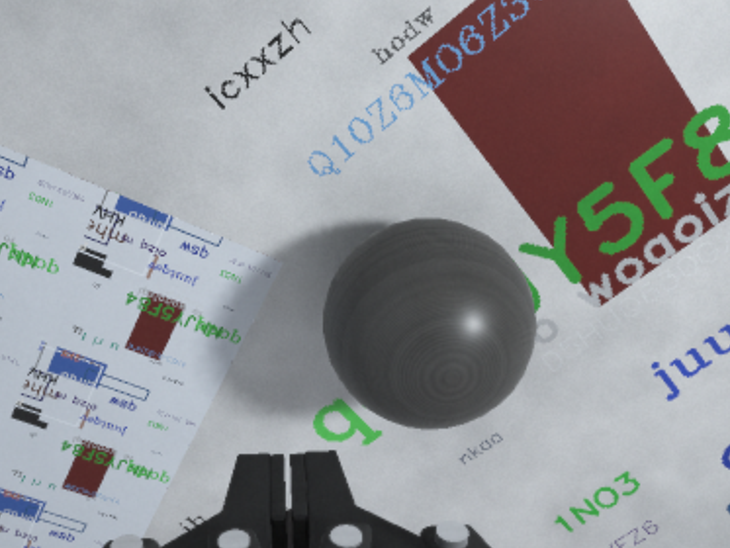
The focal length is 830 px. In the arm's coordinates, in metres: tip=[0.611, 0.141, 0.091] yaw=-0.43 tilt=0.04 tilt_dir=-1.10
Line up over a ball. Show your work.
Ball: at (429, 323)
Where the gripper would land: (263, 199)
Gap right in the image ~ 0.043 m
Gap up in the image ~ -0.018 m
Image right, in the arm's axes = (cos(yaw), sin(yaw)) = (cos(-0.43), sin(-0.43)) = (0.909, -0.417)
Image up, in the arm's axes = (-sin(yaw), cos(yaw)) = (0.417, 0.909)
Move = gap right * image right + gap up * image up = 0.043 * (0.909, -0.417) + (-0.018) * (0.417, 0.909) = (0.032, -0.034) m
Goal = tip + move = (0.611, 0.141) + (0.032, -0.034) = (0.643, 0.107) m
Distance to move = sqrt(0.032**2 + (-0.034)**2) = 0.047 m
Lined up before the move (within 0.02 m)? 0.047 >= 0.02, so no
